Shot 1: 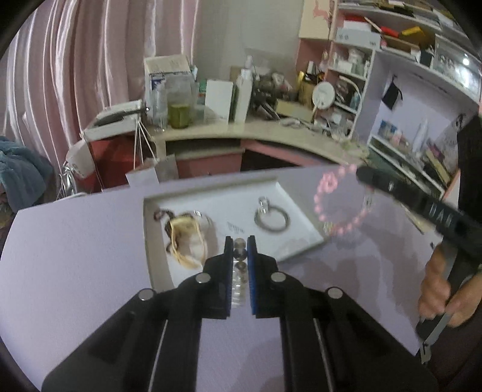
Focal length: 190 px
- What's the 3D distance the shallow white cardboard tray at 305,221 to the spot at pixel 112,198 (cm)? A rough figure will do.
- about 41 cm
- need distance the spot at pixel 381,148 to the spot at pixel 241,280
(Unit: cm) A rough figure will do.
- about 100 cm
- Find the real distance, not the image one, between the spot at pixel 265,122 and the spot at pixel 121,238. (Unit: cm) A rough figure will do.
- about 82 cm
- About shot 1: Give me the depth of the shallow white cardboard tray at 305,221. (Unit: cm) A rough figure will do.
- about 36 cm
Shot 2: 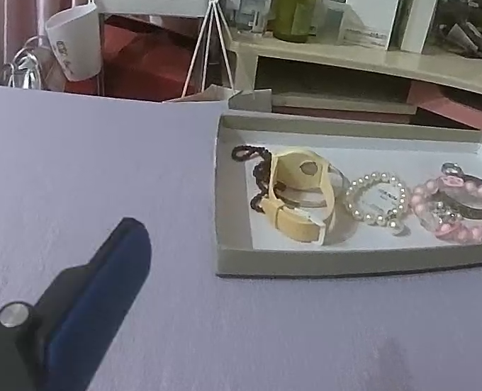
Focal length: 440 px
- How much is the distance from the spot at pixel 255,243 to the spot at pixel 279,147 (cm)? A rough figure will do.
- about 14 cm
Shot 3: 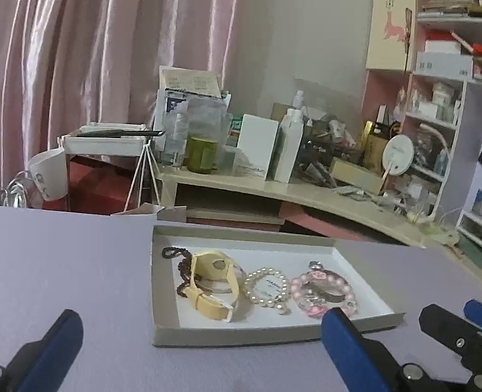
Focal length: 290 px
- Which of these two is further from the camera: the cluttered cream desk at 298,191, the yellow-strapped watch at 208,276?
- the cluttered cream desk
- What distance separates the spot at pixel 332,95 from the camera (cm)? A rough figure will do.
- about 121 cm
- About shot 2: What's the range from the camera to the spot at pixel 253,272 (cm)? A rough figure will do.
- about 28 cm
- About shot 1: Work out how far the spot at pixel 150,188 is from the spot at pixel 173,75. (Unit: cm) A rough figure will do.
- about 52 cm
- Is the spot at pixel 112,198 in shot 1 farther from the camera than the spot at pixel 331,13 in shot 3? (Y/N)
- N
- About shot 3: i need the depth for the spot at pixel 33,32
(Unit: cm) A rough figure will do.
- about 69 cm
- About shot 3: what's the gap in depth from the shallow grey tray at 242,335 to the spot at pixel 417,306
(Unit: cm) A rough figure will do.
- about 13 cm
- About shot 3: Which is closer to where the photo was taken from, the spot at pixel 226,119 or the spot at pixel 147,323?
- the spot at pixel 147,323
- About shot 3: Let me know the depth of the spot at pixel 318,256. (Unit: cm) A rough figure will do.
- about 45 cm
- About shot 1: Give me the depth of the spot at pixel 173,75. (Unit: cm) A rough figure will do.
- about 59 cm
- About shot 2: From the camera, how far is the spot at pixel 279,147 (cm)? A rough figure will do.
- about 42 cm
